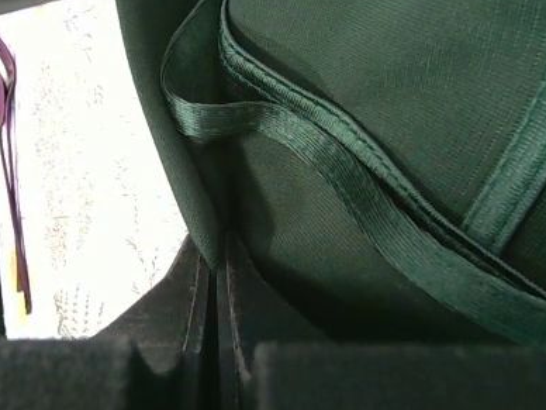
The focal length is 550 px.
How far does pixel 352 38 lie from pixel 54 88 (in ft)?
0.834

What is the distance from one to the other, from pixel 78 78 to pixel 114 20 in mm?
58

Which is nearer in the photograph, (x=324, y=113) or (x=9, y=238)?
(x=324, y=113)

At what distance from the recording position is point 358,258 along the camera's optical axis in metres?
0.110

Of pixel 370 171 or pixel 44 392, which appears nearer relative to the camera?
pixel 44 392

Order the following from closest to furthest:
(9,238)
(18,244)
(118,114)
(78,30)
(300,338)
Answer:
(300,338), (118,114), (78,30), (18,244), (9,238)

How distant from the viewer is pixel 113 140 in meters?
0.238

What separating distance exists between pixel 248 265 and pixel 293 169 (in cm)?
2.3

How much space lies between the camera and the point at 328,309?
117mm

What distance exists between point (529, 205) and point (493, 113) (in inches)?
0.61

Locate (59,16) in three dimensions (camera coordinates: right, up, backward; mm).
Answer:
(-124, 110, -306)

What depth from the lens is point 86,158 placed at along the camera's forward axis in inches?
10.53

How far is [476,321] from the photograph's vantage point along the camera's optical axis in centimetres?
9.2

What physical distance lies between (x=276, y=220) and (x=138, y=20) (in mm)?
62

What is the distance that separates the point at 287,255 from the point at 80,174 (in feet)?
0.604

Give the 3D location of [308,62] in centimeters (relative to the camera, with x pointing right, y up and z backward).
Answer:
(0.8, 3.1, -12.1)

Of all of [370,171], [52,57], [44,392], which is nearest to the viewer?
[44,392]

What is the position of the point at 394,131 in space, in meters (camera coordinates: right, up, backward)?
(0.023, 0.014, -0.105)

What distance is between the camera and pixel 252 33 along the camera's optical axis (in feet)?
0.435

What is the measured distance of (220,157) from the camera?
13.8 cm

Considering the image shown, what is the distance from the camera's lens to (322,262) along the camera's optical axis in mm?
118

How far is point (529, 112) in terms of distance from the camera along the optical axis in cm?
8.6

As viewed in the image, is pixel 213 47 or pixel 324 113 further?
pixel 213 47
